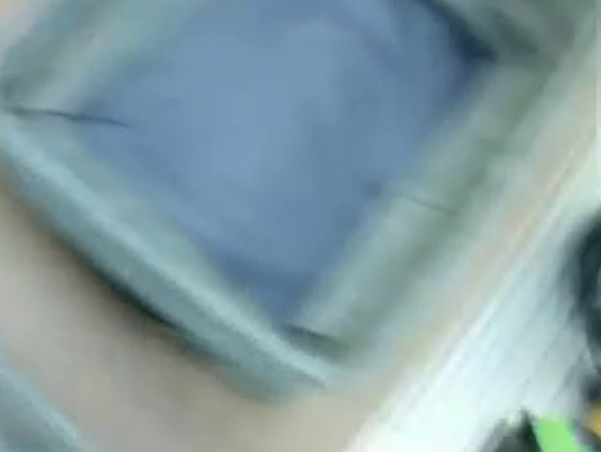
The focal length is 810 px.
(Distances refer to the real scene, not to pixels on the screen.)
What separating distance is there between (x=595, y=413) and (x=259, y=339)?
1.468ft

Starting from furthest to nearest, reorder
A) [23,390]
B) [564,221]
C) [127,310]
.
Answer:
[564,221], [127,310], [23,390]

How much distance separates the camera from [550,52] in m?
0.470

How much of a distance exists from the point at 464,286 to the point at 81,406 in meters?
0.234

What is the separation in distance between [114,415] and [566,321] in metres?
0.430

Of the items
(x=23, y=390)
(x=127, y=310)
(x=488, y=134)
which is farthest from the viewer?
(x=488, y=134)

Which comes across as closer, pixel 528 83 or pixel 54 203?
pixel 54 203

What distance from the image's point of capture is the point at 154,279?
331mm

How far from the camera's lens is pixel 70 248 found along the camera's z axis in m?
0.403

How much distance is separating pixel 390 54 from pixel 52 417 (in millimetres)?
298

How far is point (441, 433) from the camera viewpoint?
61.7 cm

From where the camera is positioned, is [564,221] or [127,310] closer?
[127,310]

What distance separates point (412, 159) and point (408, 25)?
0.289ft

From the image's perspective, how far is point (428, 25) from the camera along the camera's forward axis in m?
0.499

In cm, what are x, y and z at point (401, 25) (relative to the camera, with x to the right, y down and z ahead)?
(6.4, -12.5, 49.1)

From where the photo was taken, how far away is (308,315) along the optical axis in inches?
16.78

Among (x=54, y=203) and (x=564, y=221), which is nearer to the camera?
(x=54, y=203)

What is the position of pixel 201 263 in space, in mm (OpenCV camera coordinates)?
(-51, 19, 413)

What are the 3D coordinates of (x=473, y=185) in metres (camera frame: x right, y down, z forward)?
(0.095, -0.022, 0.436)

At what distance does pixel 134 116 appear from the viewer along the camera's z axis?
0.417 metres

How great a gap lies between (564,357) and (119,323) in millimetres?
420

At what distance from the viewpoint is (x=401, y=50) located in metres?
0.488

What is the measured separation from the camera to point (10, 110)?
362mm
